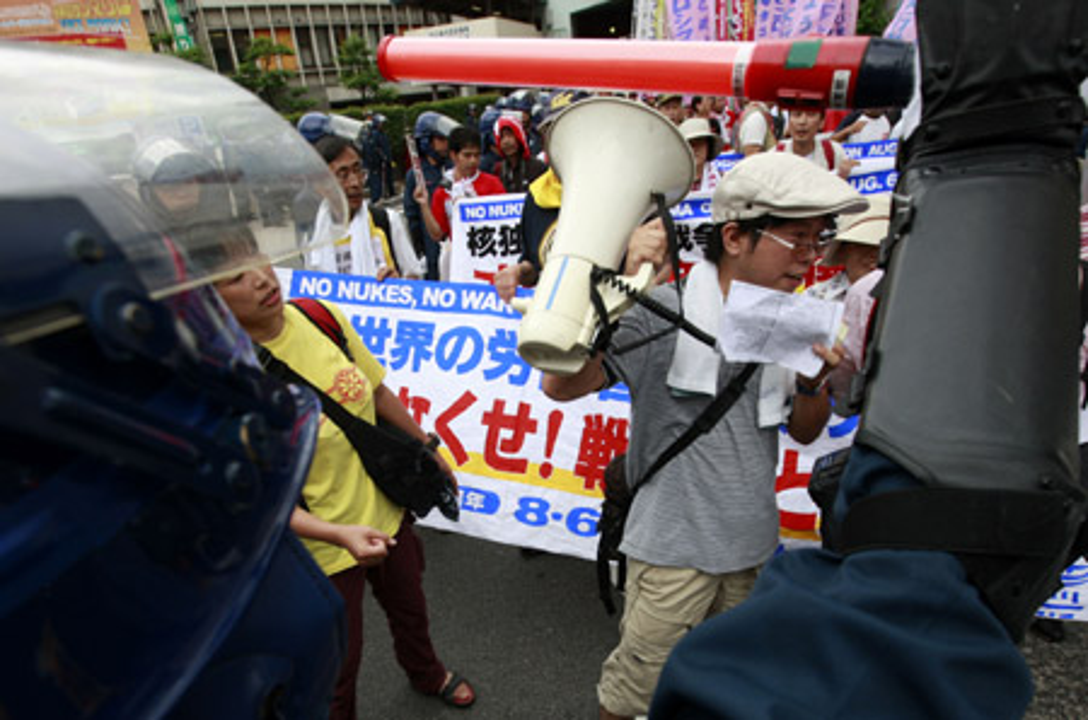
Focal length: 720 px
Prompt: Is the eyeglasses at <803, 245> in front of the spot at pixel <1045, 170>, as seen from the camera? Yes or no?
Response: no

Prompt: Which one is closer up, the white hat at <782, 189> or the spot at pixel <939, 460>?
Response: the spot at pixel <939, 460>

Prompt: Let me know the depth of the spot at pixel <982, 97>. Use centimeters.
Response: about 67.9 cm

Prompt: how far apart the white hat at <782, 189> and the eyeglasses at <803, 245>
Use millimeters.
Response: about 109 mm

